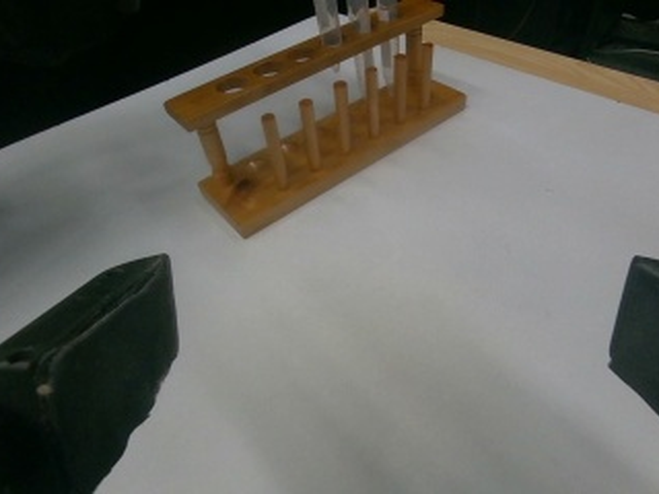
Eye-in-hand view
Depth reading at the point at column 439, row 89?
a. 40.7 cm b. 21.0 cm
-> a
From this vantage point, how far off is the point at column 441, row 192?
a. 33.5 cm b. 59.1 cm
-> a
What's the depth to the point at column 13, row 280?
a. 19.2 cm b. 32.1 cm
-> b
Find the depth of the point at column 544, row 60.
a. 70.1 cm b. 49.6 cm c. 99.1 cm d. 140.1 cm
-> b
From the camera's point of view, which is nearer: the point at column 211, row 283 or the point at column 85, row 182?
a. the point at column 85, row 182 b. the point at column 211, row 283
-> b
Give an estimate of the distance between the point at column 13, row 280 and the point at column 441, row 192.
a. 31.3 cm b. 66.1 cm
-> a
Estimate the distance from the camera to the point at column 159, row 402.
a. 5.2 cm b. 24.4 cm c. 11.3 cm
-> b
